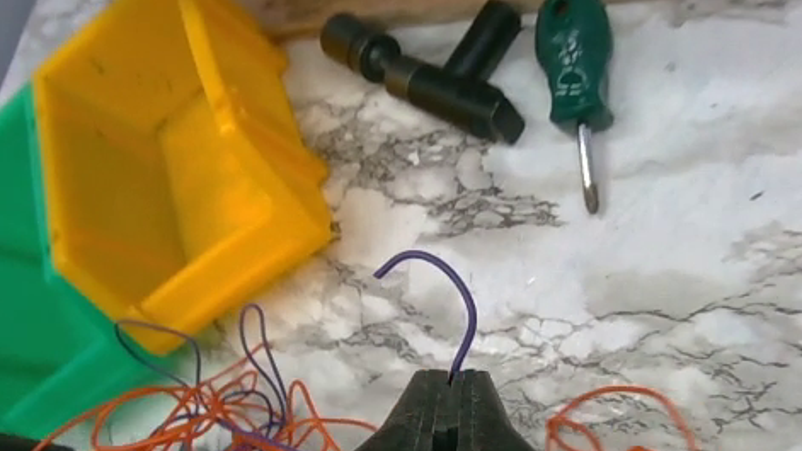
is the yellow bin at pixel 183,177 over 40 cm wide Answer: no
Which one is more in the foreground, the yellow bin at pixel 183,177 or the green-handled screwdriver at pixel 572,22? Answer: green-handled screwdriver
